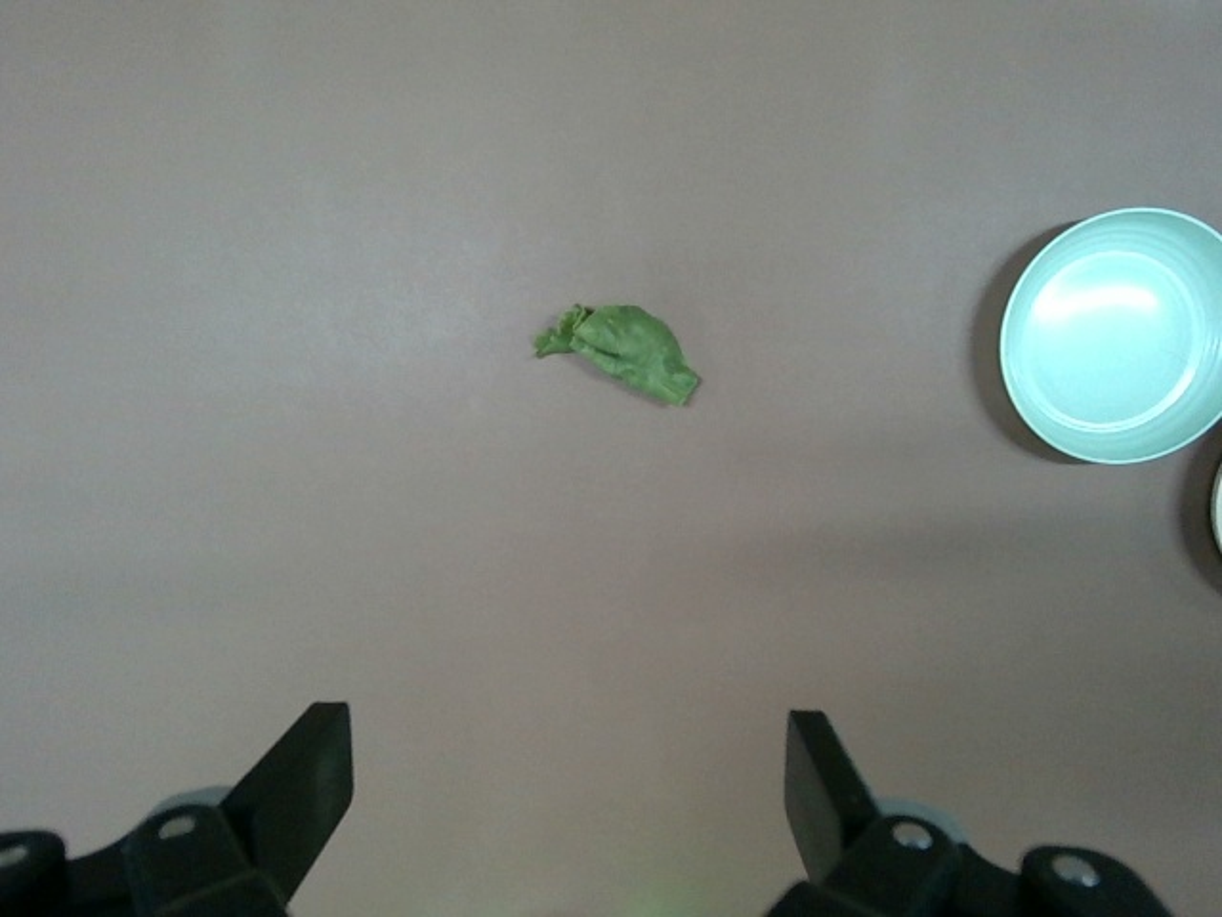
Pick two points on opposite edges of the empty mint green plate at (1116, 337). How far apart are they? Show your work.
True size ≈ 19.7 cm
Opposite edges: (1110, 213), (1110, 463)
Size in pixels = 463 - 213 = 250 px
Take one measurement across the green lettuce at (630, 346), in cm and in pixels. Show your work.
True size ≈ 12.0 cm
Opposite edges: (557, 320), (694, 370)
Size in pixels = √((694 - 557)² + (370 - 320)²) = 146 px
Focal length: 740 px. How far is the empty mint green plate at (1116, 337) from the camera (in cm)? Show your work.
Depth = focal length × true size / size in pixels = 740 × 19.7 / 250 = 58.3 cm
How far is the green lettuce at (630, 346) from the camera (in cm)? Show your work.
Depth = focal length × true size / size in pixels = 740 × 12.0 / 146 = 60.8 cm
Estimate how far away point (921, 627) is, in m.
0.645
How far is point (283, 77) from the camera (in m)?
0.591
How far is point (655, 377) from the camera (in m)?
0.607
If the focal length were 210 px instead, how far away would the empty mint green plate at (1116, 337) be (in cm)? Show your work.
Depth = focal length × true size / size in pixels = 210 × 19.7 / 250 = 16.5 cm
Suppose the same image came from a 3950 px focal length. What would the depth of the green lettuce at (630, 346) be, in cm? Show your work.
Depth = focal length × true size / size in pixels = 3950 × 12.0 / 146 = 324.7 cm
